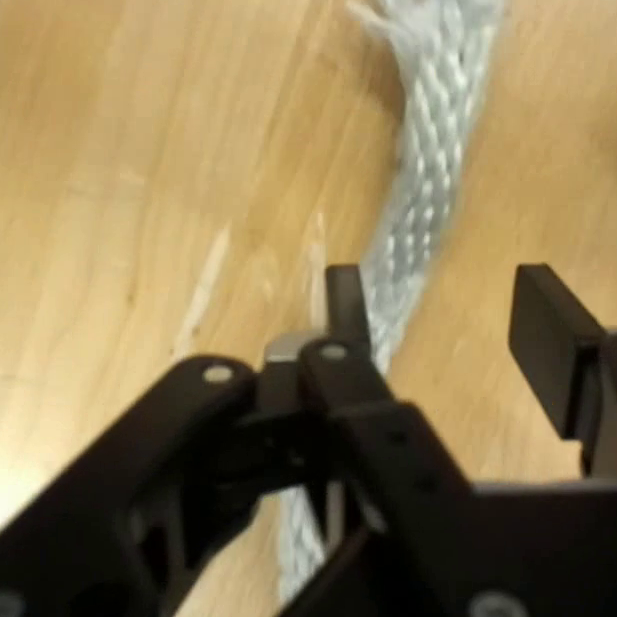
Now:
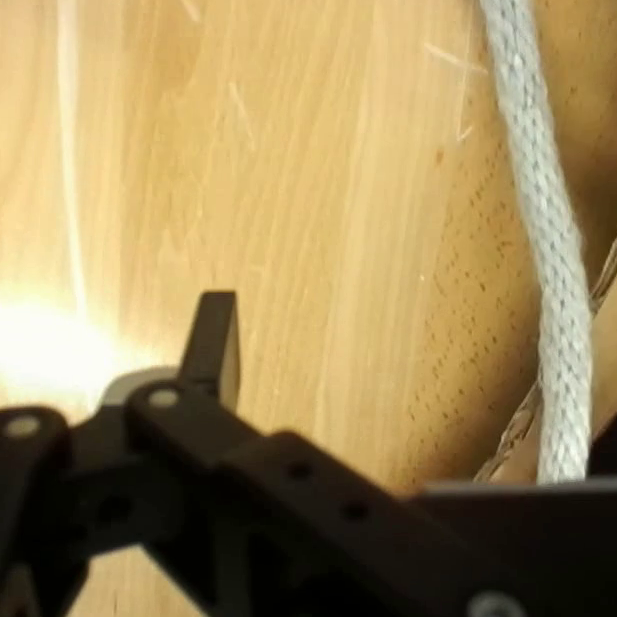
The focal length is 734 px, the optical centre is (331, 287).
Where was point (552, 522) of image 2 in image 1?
on the gripper
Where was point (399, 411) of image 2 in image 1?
out of view
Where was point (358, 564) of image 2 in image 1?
on the gripper
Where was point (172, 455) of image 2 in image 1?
on the gripper
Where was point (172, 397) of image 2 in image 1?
on the gripper
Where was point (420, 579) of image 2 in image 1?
on the gripper
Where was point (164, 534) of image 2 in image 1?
on the gripper
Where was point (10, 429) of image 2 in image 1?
on the gripper
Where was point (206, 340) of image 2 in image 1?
on the gripper
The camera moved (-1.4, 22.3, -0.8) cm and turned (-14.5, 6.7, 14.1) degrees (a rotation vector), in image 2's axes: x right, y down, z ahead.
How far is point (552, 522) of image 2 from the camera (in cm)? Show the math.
Same point in image 1: it moves with the camera, so can't triangulate
Depth ~ 8.9 cm
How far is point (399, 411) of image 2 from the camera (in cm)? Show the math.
Same point in image 1: out of view, so can't triangulate
Depth ~ 34.0 cm
